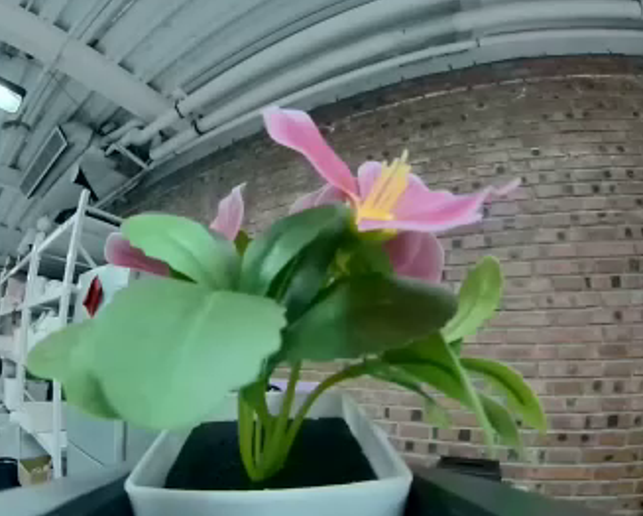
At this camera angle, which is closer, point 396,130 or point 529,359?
point 529,359

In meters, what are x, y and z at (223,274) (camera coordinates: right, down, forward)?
(-0.026, 0.004, 0.077)

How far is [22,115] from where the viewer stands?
5.129 feet

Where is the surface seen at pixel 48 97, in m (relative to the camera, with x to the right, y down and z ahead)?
(-1.904, -1.302, 1.564)

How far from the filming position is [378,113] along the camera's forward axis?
1.53 metres

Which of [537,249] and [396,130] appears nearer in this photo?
[537,249]

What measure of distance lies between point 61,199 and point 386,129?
2986 millimetres

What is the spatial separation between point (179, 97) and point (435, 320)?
200.1cm

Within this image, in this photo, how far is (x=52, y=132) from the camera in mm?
1671

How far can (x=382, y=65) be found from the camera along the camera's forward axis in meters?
1.41

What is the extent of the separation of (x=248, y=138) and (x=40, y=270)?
2.04 metres

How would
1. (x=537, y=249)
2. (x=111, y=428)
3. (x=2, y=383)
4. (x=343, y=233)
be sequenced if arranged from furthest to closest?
(x=2, y=383), (x=537, y=249), (x=111, y=428), (x=343, y=233)

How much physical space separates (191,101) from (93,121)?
115.1 centimetres

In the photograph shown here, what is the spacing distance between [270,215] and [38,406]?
1801 mm

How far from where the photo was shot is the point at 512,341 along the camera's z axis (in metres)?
0.99

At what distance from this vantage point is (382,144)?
1.46 metres

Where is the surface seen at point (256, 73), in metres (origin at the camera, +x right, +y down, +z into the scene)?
(-0.293, -0.936, 1.403)

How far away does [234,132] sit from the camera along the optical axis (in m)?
1.90

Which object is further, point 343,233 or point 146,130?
point 146,130

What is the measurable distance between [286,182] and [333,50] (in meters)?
0.72

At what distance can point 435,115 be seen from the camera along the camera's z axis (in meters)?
1.40

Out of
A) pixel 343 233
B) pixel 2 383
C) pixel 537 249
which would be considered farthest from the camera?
pixel 2 383

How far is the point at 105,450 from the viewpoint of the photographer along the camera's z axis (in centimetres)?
83.0
